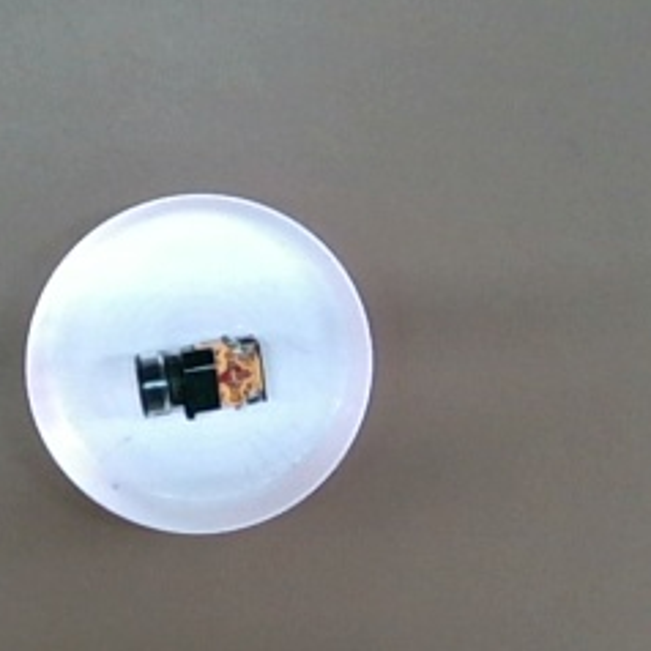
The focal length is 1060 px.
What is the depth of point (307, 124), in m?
0.56
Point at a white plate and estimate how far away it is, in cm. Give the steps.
Location: (190, 269)
Edges: (25, 363), (370, 363)
Size in pixels = 370 - 25 = 345 px
Physical size ≈ 18.4 cm
Distance = focal length × physical size / size in pixels = 1060 × 18.4 / 345 = 56.5 cm
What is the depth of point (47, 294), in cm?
55.2
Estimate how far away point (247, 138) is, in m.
0.56
